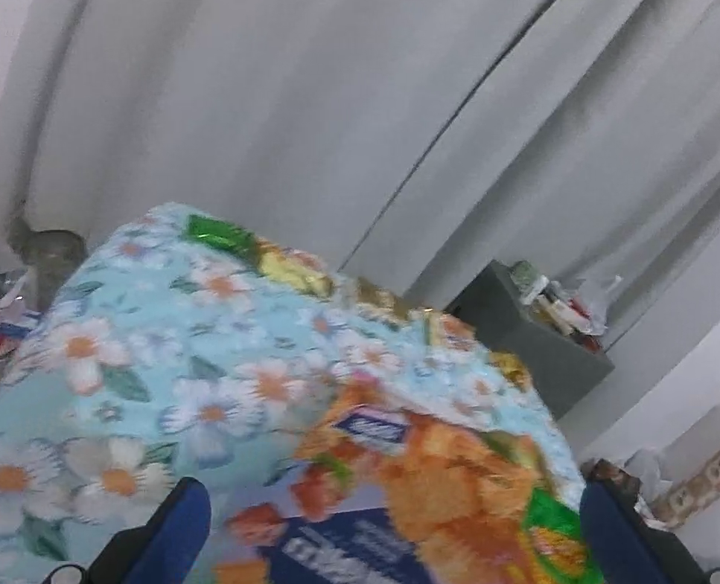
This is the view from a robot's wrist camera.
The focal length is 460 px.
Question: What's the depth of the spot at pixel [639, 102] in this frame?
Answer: 114.2 cm

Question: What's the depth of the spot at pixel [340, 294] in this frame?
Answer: 51.7 cm

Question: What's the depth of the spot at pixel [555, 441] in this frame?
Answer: 53.4 cm

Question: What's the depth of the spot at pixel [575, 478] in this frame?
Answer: 49.2 cm

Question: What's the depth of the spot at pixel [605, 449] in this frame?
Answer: 156.3 cm

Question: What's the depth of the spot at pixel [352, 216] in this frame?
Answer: 118.4 cm

